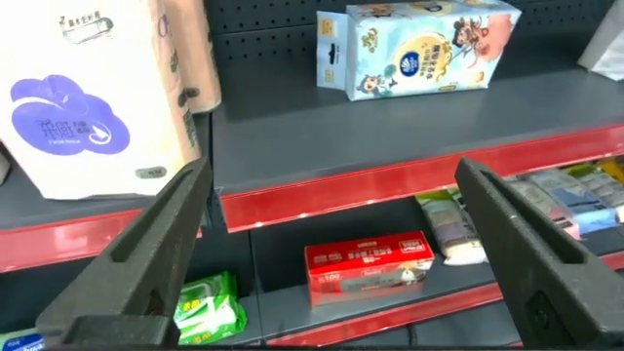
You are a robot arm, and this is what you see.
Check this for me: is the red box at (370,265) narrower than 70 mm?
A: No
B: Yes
A
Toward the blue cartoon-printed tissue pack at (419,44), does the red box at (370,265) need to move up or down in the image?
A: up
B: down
A
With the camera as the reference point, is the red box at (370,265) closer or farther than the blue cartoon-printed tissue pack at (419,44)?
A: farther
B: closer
A
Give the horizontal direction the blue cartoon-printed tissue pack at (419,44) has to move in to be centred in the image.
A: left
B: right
A
